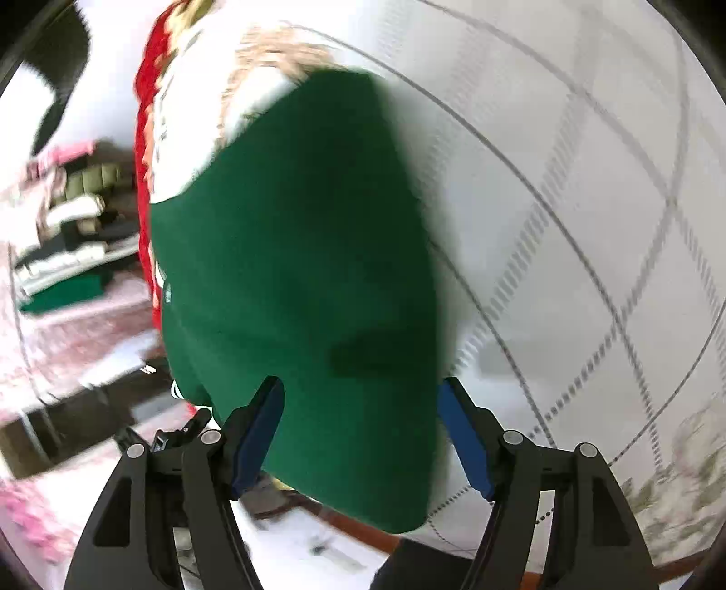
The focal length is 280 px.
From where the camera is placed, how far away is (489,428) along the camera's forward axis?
0.254 feet

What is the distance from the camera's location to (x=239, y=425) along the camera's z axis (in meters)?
0.079

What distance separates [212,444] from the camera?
6.6cm

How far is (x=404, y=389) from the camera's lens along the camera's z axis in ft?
0.447

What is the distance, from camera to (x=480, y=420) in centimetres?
8.2

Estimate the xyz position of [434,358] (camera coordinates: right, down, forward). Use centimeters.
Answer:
(3.4, 2.4, 13.3)

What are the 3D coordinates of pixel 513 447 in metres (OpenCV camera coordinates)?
(0.044, 0.041, 0.065)

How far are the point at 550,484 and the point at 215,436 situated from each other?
10.2 cm

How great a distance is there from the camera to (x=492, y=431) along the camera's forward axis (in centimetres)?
7.6

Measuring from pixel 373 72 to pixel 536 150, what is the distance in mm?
88

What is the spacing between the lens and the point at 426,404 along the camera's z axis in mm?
139

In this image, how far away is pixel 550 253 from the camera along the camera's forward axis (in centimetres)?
8.4

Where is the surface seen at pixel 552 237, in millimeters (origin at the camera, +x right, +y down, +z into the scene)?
(69, -27, 82)

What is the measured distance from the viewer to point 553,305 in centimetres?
8.9
